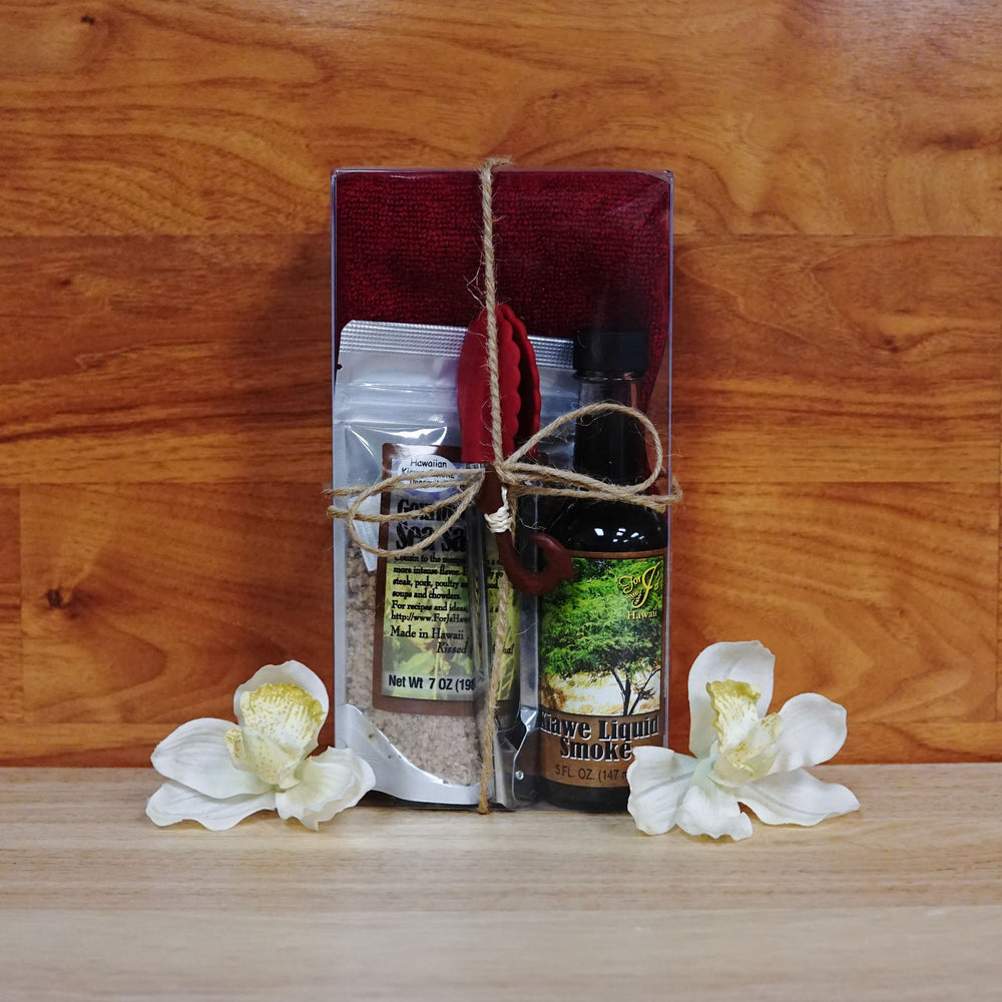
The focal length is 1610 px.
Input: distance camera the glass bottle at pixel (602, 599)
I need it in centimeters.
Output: Approx. 57.8 centimeters
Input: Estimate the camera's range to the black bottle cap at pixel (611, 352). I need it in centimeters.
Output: Approx. 57.4 centimeters
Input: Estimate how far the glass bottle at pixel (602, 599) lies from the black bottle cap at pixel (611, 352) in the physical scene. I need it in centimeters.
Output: Approx. 8.8 centimeters
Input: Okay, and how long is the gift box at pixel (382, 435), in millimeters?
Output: Approx. 232 millimeters
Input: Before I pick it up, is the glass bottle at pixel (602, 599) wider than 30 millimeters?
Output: Yes
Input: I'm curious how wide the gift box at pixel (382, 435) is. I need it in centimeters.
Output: Approx. 11.9 centimeters
